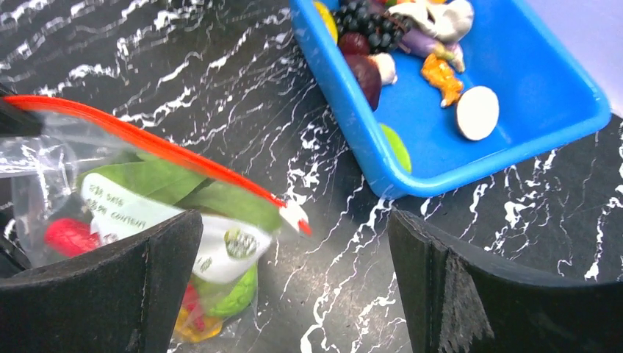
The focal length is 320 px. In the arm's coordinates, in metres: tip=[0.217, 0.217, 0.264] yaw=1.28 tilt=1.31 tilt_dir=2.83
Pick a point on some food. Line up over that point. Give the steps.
Food: pixel (479, 104)
Where the gripper would land: (283, 283)
Error right in the image ≈ 0.275 m
Error up in the image ≈ 0.238 m
Image right, in the arm's axes = (cos(yaw), sin(yaw)) = (cos(1.28), sin(1.28)) = (0.287, 0.958)
Image up, in the arm's axes = (-sin(yaw), cos(yaw)) = (-0.958, 0.287)
Move = error right × image right + error up × image up = 0.275 × (0.287, 0.958) + 0.238 × (-0.958, 0.287) = (-0.149, 0.332) m
Target = tip + move = (0.217, 0.217) + (-0.149, 0.332) = (0.068, 0.549) m
Length of the move = √((-0.149)² + 0.332²) = 0.364 m
Lined up before the move (within 0.02 m)? 0.364 ≥ 0.02, so no
